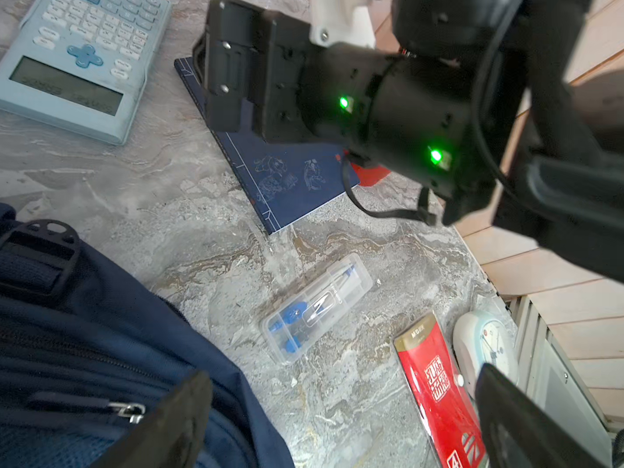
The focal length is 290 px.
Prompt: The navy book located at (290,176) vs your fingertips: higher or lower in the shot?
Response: In the shot, the navy book located at (290,176) appears higher than the fingertips.

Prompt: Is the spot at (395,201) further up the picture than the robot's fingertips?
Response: Yes.

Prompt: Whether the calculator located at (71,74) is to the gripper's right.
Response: No.

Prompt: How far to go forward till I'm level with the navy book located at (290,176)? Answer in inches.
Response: About 9.4 inches along the axis.

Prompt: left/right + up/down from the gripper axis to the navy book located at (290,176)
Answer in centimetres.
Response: To line the gripper up with the navy book located at (290,176) in its own frame, it should move 5.2 centimetres to the left and 2.2 centimetres down.

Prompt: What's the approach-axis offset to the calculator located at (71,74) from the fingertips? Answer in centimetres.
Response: 18.5 centimetres along the approach axis.

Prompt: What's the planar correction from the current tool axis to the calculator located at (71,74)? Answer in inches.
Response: It's 8.0 inches to the left and 3.0 inches up.

